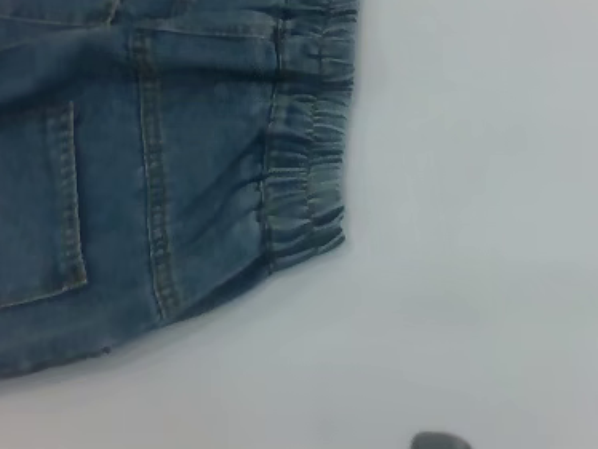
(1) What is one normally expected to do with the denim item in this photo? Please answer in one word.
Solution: Wear
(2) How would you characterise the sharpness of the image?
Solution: Somewhat soft, with limited fine detail
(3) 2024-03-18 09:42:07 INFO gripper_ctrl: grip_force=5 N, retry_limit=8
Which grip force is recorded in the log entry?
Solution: 5 N
(4) farther from camera: the surface at 378,5 or the surface at 392,275?
Solution: the surface at 378,5
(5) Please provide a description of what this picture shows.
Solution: A blue denim garment with a gathered elastic waistband and visible seams lies on a plain white surface, with a small dark object partly visible at the bottom edge.
